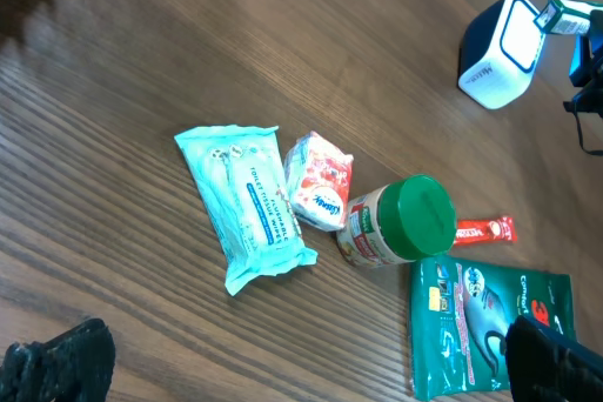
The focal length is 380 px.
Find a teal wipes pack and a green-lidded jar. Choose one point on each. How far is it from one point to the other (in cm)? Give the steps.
Teal wipes pack: pixel (230, 152), depth ≈ 28.5 cm
Green-lidded jar: pixel (400, 226), depth ≈ 28.3 cm
Offset in the image plane ≈ 13.7 cm
Depth offset = 28.5 - 28.3 = 0.2 cm
Distance = sqrt(offset in the image plane^2 + depth offset^2) = sqrt(13.7^2 + 0.2^2) = 13.7 cm
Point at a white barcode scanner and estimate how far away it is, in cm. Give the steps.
Pixel: (502, 42)
Opposite edges: (463, 37), (536, 61)
Span in pixels = sqrt((536 - 463)^2 + (61 - 37)^2) = 77 px
True span ≈ 10.2 cm
Distance from the camera = focal length * true span / span in pixels = 380 * 10.2 / 77 = 50.3 cm
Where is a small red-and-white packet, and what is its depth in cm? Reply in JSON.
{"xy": [476, 230], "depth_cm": 44.5}
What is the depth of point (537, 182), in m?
0.576
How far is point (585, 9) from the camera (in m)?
0.426
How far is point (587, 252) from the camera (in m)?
0.605
